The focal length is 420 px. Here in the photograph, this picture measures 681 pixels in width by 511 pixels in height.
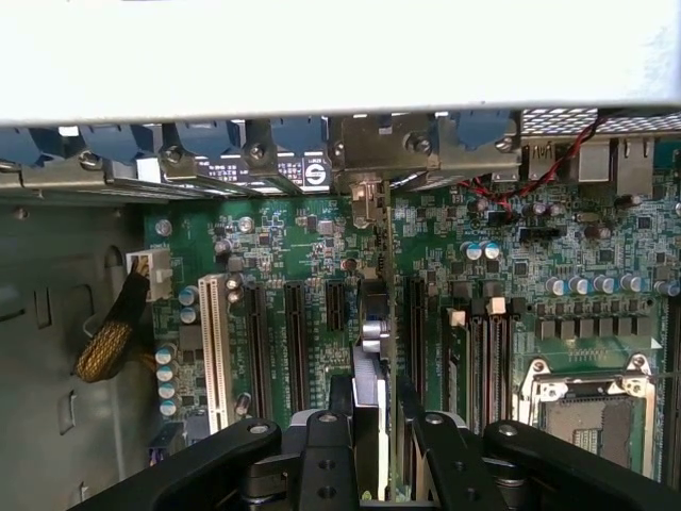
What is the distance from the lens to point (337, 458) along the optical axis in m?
0.086

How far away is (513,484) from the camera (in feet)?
0.303

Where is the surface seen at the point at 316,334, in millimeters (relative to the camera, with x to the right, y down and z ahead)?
(-12, 39, 220)

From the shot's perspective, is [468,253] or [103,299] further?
[468,253]

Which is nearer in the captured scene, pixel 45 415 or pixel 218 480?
pixel 218 480

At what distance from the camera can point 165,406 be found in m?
0.213

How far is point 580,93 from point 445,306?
0.166 metres

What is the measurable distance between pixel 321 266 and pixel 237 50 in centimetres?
16.0

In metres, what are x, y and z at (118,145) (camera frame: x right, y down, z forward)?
(-0.048, -0.025, 0.090)

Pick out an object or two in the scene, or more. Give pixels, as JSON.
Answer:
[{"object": "gpu", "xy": [370, 363]}]

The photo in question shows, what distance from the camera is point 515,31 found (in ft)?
0.198

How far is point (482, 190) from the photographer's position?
0.203 m

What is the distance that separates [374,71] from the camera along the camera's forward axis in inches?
2.37

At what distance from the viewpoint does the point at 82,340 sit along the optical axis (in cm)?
17.0

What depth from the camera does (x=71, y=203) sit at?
0.524ft

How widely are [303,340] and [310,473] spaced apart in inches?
5.37

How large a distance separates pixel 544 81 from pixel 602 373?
21.6cm

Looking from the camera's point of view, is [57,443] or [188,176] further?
[57,443]
